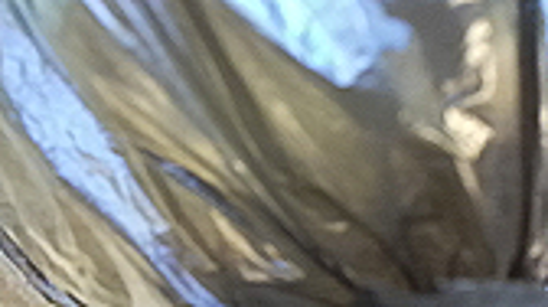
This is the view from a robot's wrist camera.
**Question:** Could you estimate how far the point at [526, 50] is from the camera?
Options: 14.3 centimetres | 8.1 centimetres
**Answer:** 14.3 centimetres

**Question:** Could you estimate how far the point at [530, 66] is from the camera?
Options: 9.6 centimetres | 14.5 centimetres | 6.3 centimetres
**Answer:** 14.5 centimetres

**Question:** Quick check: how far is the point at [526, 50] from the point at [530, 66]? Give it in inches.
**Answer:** 0.3 inches

